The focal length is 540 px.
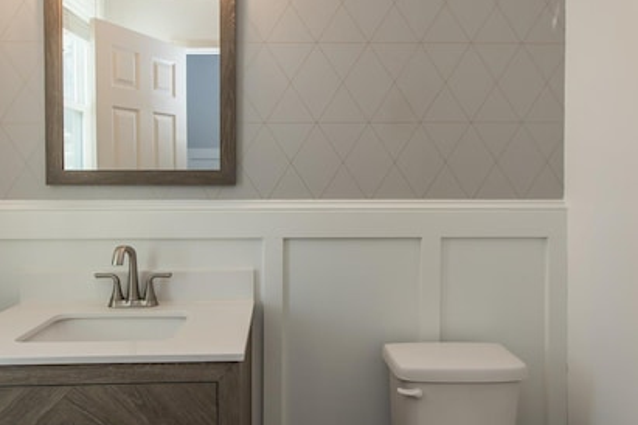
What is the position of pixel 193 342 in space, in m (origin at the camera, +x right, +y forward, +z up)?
(-0.29, 1.24, -0.29)

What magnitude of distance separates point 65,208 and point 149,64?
0.51m

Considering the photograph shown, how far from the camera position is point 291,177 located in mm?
1679

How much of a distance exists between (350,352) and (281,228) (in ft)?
1.45

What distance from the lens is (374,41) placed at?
1.66m

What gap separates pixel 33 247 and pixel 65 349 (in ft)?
1.99

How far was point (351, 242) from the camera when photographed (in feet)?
5.60

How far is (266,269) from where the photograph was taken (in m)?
1.68

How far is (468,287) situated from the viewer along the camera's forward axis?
1.75 metres

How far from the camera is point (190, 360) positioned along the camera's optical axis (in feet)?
3.79

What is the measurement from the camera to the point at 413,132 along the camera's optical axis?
67.0 inches

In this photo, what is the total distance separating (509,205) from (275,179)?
0.74 m

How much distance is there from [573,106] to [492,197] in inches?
14.6

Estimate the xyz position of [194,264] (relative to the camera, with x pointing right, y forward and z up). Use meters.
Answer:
(-0.38, 1.66, -0.16)

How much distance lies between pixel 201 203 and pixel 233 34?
1.72ft

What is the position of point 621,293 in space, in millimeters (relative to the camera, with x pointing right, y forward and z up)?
(807, 1528, -214)

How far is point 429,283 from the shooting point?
173cm

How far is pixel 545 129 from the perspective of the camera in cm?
174
